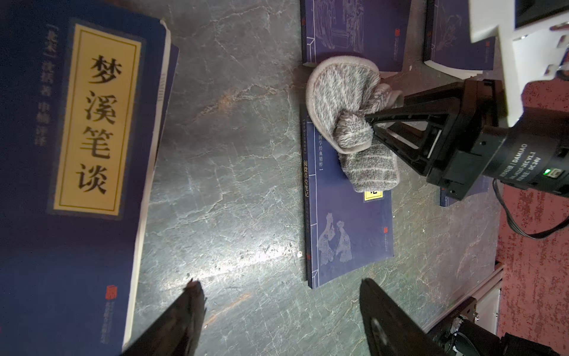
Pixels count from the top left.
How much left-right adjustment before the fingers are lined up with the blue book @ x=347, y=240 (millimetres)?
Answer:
80 millimetres to the right to line up with the blue book @ x=347, y=240.
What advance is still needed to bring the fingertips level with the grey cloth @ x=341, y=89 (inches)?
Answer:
6.2 inches forward.
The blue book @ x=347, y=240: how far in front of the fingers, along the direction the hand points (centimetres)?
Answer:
Roughly 12.3 centimetres.
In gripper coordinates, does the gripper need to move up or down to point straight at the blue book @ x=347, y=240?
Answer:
In the gripper frame, the vertical direction toward the blue book @ x=347, y=240 is down.
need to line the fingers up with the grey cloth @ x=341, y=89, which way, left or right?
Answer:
I'm going with right.
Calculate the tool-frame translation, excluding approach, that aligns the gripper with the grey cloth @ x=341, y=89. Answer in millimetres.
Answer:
To center the grey cloth @ x=341, y=89 on the tool axis, the gripper moves 61 millimetres to the right and 70 millimetres up.
